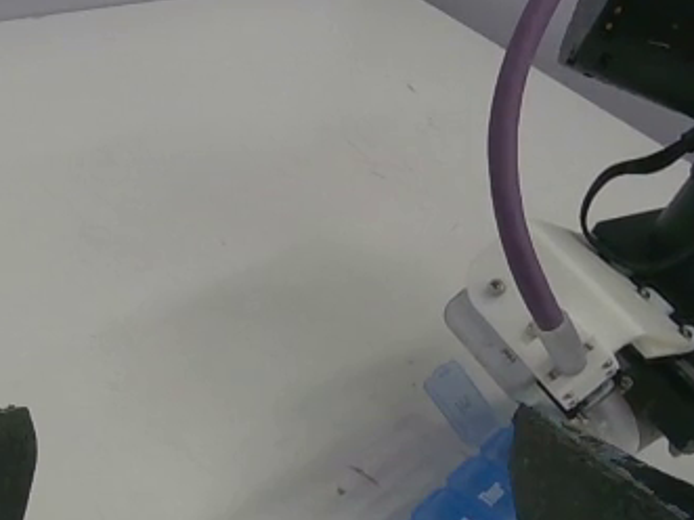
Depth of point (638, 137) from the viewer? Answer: That's 74.6 cm.
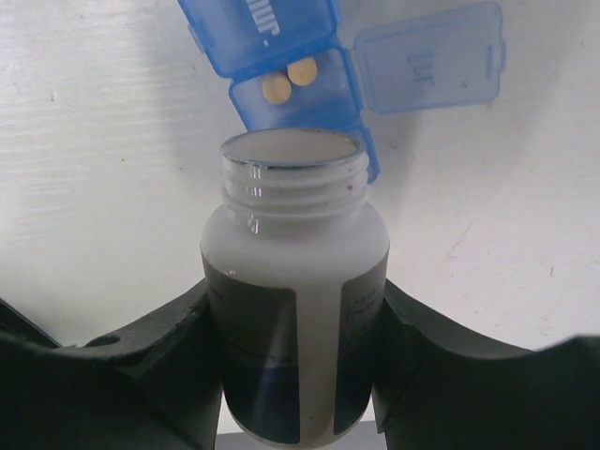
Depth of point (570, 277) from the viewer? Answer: That's 23.2 cm.
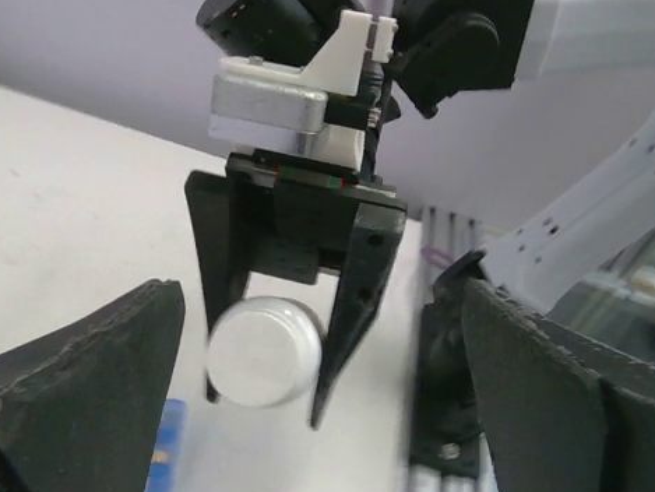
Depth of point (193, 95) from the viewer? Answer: That's 76.1 cm.
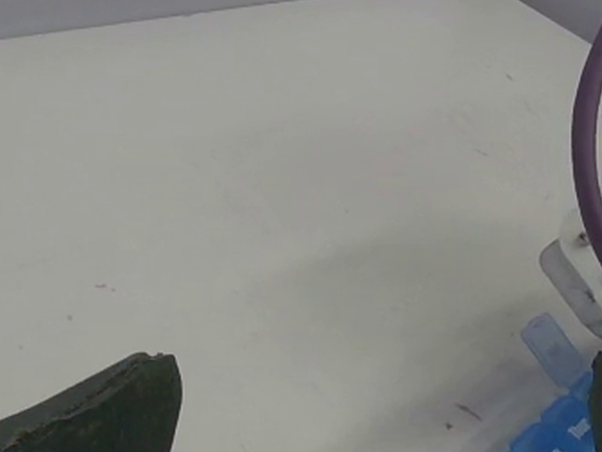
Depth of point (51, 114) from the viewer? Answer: That's 53.0 cm.
